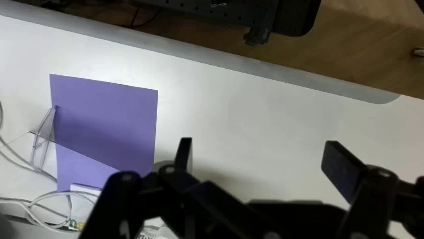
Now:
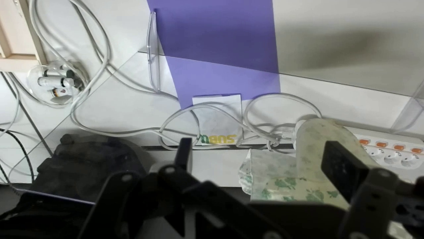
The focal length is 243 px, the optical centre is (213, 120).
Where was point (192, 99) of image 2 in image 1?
[71, 185]
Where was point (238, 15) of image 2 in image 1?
[127, 133]
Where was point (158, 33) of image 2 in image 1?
[54, 124]
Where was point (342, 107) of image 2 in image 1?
hidden
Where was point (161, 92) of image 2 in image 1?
[42, 171]
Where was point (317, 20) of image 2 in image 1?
hidden
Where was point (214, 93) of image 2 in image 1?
[93, 185]
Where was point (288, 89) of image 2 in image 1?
hidden
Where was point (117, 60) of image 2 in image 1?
[5, 133]
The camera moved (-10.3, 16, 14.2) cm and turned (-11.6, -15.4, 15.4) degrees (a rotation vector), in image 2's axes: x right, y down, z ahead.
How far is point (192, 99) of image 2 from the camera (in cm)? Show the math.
Match in image 1: (71, 185)
Lens distortion: small
Without the rotation = (71, 185) rotated by (11.6, 15.4, -15.4) degrees = (164, 153)
Shift in y = 153 - 99 = 54 px
Pixels from centre = 153 - 120 = 33 px
Depth = (focal length · move down - pixels from centre · move ahead) / shift = (243 · 16 - 33 · 14.2) / 54 = (3888 - 468.6) / 54 = 3419.4 / 54 = 63.3 cm
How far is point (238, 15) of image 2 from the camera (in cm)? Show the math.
Match in image 1: (127, 133)
Lens distortion: small
Without the rotation = (127, 133) rotated by (11.6, 15.4, -15.4) degrees = (195, 97)
Shift in y = 97 - 15 = 82 px
Pixels from centre = 97 - 120 = -23 px
Depth = (focal length · move down - pixels from centre · move ahead) / shift = (243 · 16 - (-23) · 14.2) / 82 = (3888 - (-326.6)) / 82 = 4214.6 / 82 = 51.4 cm
